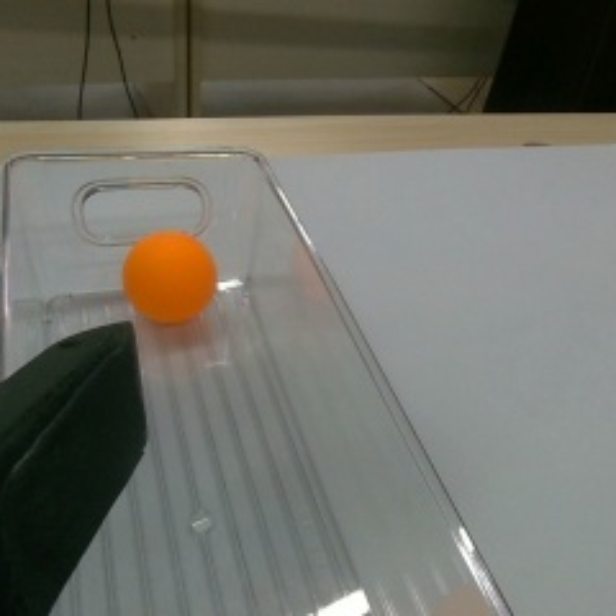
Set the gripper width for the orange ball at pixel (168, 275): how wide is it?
1.5 inches

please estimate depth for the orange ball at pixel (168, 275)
9.0 inches

